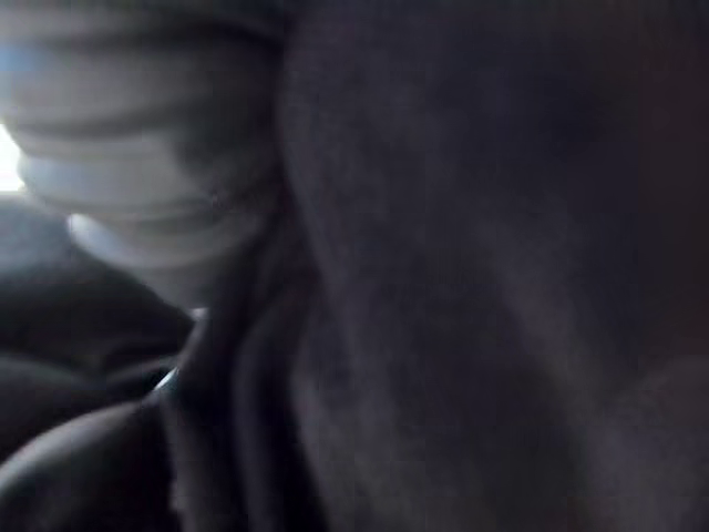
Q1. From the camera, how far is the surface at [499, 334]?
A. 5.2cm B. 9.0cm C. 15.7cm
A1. A

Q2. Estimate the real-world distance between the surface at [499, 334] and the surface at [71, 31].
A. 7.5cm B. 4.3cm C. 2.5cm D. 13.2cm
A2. A

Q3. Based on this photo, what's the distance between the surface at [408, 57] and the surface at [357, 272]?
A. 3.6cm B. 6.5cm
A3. A

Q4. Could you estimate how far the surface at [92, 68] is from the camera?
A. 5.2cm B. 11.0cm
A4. A

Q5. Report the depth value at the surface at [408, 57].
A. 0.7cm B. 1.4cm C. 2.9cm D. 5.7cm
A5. D

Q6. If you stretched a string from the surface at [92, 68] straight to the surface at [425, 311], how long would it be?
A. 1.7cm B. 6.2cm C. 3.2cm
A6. B

